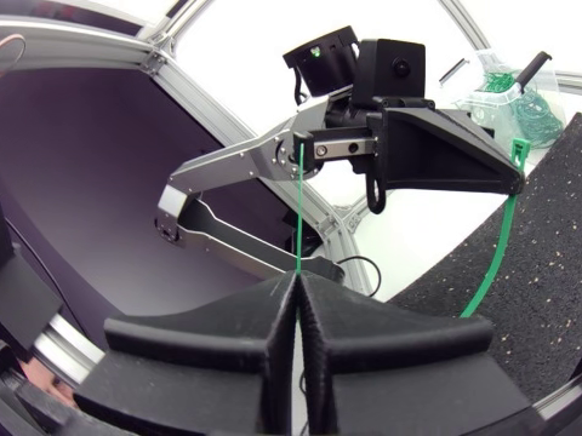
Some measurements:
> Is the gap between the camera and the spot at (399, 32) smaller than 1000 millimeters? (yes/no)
yes
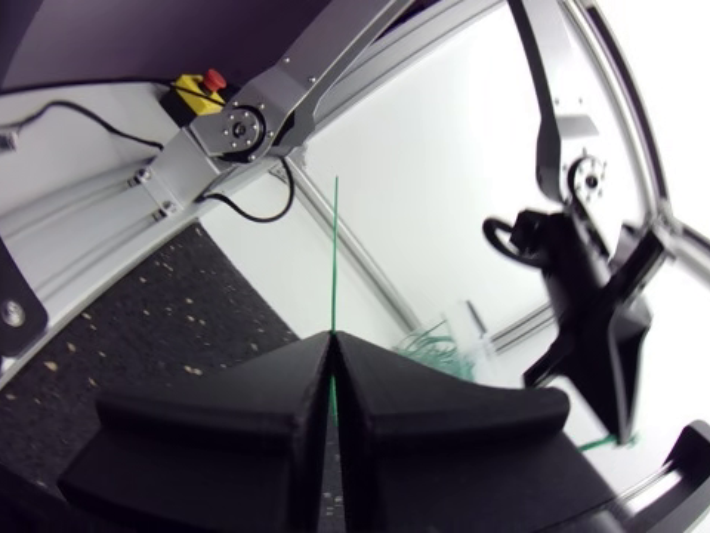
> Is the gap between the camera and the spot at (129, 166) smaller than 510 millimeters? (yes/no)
yes
